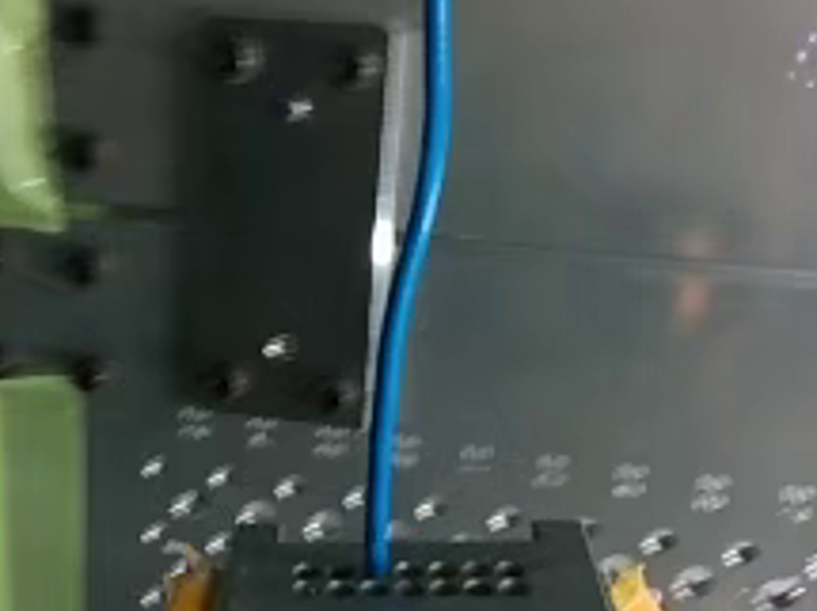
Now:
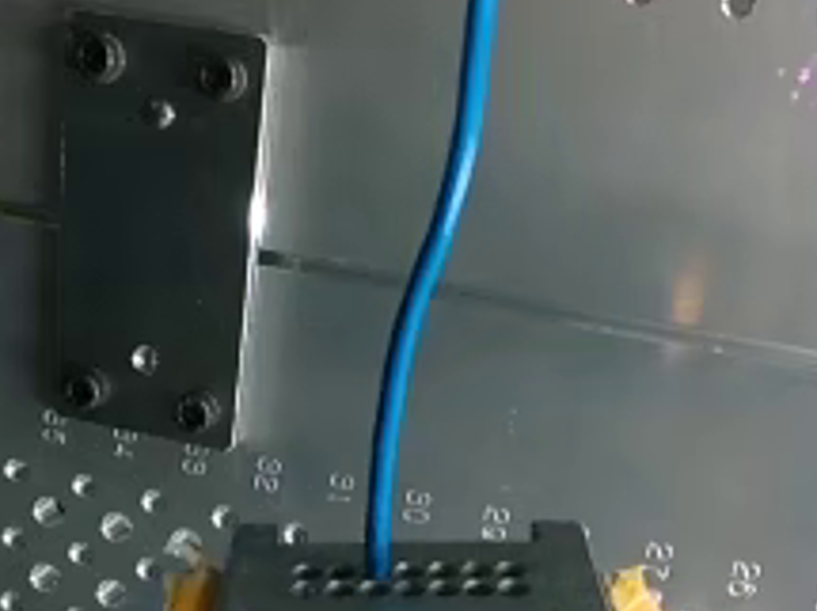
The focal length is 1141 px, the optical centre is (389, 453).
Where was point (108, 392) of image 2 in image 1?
[245, 384]
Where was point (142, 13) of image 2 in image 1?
[272, 13]
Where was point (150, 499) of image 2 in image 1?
[291, 484]
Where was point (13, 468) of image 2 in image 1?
[156, 466]
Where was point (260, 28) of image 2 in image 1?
[381, 18]
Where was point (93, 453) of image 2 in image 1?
[234, 444]
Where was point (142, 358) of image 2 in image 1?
[279, 347]
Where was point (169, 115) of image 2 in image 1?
[294, 111]
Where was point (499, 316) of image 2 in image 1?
[628, 277]
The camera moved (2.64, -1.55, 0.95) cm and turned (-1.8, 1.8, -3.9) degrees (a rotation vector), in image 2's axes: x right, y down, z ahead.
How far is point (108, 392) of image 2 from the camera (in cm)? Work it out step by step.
Match in image 1: (245, 384)
Lens distortion: small
With the camera's turn undone = (245, 384) rotated by (1.8, -1.8, 3.9) degrees = (214, 337)
Parallax in x = 214 - 108 = 106 px
Pixels from centre = 214 - 389 = -175 px
Depth = (focal length * move right - pixels from centre * move ahead) / parallax = (1141 * 2.64 - (-175) * 0.95) / 106 = (3012.24 - (-166.25)) / 106 = 3178.49 / 106 = 30.0 cm
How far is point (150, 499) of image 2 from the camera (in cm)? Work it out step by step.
Match in image 1: (291, 484)
Lens distortion: small
With the camera's turn undone = (291, 484) rotated by (1.8, -1.8, 3.9) degrees = (254, 440)
Parallax in x = 254 - 150 = 104 px
Pixels from centre = 254 - 389 = -135 px
Depth = (focal length * move right - pixels from centre * move ahead) / parallax = (1141 * 2.64 - (-135) * 0.95) / 104 = (3012.24 - (-128.25)) / 104 = 3140.49 / 104 = 30.2 cm
